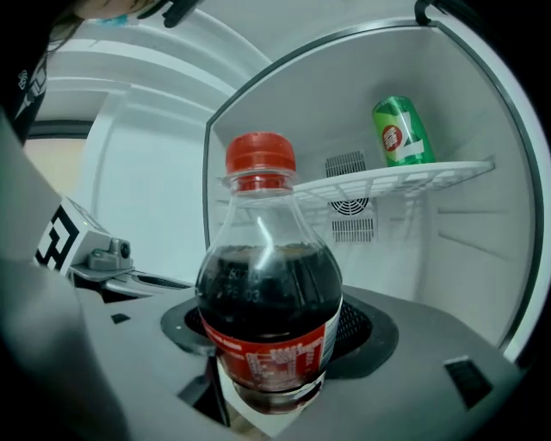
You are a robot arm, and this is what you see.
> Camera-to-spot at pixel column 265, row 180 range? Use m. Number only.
0.088
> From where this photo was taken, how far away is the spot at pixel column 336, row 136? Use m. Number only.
0.244
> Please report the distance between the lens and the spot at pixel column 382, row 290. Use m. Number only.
0.214
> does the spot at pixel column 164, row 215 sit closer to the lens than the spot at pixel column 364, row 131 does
no
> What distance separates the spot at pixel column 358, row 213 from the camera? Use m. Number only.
0.244
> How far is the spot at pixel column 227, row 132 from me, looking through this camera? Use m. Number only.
0.216
